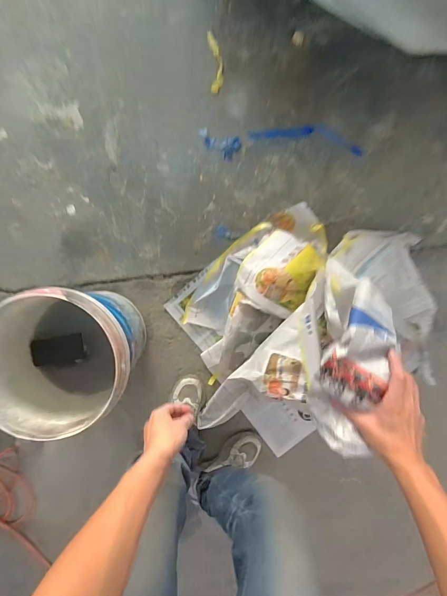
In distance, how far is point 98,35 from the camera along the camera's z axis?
0.914 metres

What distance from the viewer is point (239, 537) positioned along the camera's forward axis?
596 millimetres

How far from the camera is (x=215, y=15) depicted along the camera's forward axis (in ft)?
3.005

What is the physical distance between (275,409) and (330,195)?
712 millimetres

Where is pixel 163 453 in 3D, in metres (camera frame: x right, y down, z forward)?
(-0.082, 0.214, 0.424)

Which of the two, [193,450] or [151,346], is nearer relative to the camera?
[193,450]

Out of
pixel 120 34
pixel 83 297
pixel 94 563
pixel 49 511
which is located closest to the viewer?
pixel 94 563

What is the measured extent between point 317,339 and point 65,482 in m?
0.972

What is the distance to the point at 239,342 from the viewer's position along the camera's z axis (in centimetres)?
89.1

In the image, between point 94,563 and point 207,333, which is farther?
point 207,333

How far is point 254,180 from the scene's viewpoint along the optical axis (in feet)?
3.132

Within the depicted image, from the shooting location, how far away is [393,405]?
0.452 m

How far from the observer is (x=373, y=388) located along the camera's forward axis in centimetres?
46.1

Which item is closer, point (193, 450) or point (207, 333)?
point (193, 450)

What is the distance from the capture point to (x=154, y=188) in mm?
954

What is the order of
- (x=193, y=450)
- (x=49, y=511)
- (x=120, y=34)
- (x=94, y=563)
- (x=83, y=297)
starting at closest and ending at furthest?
(x=94, y=563), (x=83, y=297), (x=193, y=450), (x=120, y=34), (x=49, y=511)

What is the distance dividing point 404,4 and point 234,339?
0.885 metres

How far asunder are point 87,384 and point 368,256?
2.746ft

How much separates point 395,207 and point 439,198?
0.178m

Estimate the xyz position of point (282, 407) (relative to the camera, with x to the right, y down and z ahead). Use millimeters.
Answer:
(193, 359, 1010)

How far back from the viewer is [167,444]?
0.440 metres

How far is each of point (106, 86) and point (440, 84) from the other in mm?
1018

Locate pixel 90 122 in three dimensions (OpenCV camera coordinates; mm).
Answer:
(-395, -522, 916)
